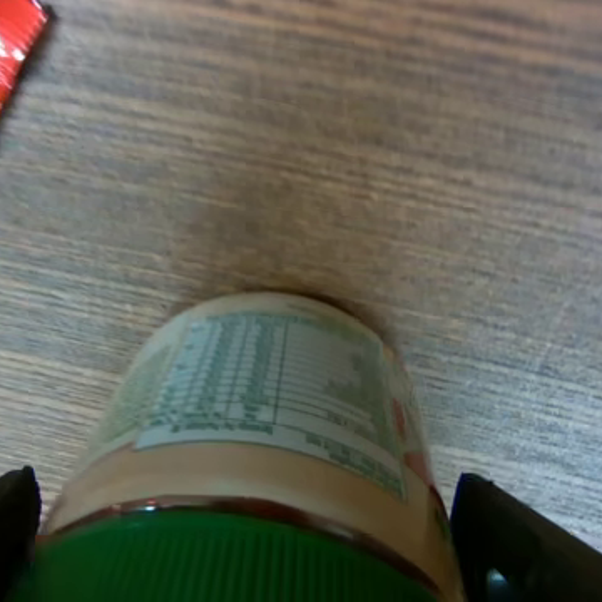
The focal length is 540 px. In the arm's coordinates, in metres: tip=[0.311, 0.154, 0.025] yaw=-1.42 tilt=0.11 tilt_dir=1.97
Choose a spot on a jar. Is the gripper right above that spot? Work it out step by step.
Jar: at (258, 402)
Where the gripper would land: (261, 379)
Gap right in the picture ≈ 0.003 m
Gap up in the picture ≈ 0.025 m, ignoring height (the point only appears below the landing spot because of the viewpoint)
Picture right, in the arm's axes = (cos(yaw), sin(yaw)) = (cos(-1.42), sin(-1.42)) = (0.150, -0.989)
Picture up, in the arm's axes = (-sin(yaw), cos(yaw)) = (0.989, 0.150)
Move = gap right · picture right + gap up · picture up = 0.003 · (0.150, -0.989) + 0.025 · (0.989, 0.150) = (0.025, 0.001) m
New position = tip + move = (0.311, 0.154) + (0.025, 0.001) = (0.336, 0.155) m
Length of the move = √(0.025² + 0.001²) = 0.025 m
Lined up (within 0.02 m)? 0.025 ≥ 0.02, so no
